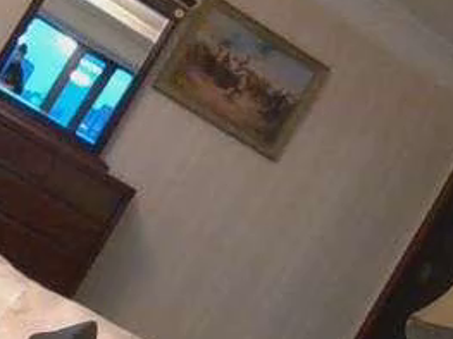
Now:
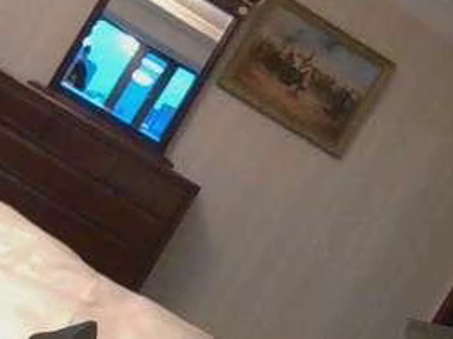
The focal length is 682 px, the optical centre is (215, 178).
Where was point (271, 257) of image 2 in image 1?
[207, 259]
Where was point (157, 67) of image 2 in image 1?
[95, 68]
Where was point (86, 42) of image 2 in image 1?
[22, 42]
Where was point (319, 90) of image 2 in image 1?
[255, 93]
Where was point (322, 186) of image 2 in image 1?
[258, 189]
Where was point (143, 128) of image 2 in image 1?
[81, 130]
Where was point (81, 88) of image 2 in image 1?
[17, 89]
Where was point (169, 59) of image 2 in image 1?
[108, 60]
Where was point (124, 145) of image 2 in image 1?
[60, 148]
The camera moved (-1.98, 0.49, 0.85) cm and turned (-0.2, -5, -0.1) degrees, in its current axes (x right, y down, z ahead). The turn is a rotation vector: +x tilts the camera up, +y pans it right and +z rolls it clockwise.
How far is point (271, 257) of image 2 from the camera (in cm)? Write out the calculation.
Same point in image 1: (207, 259)
Lens distortion: small
Without the rotation = (207, 259) rotated by (0.2, 5, 0.1) degrees = (266, 257)
Shift in x = 266 - 271 = -5 px, too small to triangulate
Depth by eye ≈ 376.2 cm
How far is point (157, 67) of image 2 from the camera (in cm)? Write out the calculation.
Same point in image 1: (95, 68)
Lens distortion: small
Without the rotation = (95, 68) rotated by (0.2, 5, 0.1) degrees = (156, 67)
Shift in x = 156 - 157 = -1 px, too small to triangulate
Depth by eye ≈ 361.8 cm
